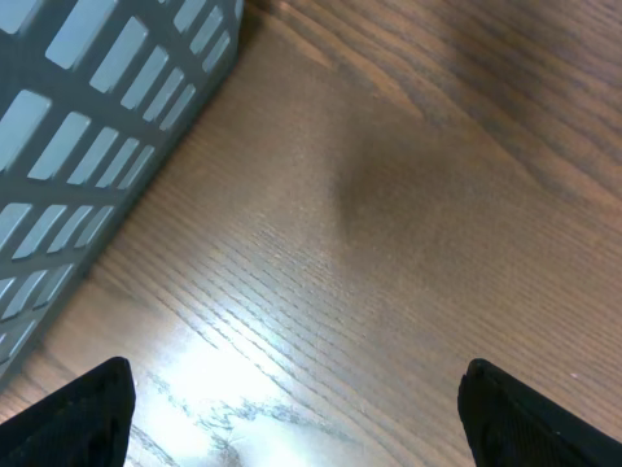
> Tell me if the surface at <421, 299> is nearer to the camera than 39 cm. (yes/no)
Yes.
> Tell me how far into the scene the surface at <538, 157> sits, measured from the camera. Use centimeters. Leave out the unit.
24.9
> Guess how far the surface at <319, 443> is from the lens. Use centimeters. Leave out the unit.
25.1
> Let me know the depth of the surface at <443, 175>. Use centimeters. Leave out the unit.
25.1
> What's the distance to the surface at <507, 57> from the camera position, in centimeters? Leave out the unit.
25.1
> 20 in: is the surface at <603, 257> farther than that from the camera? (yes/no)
No.
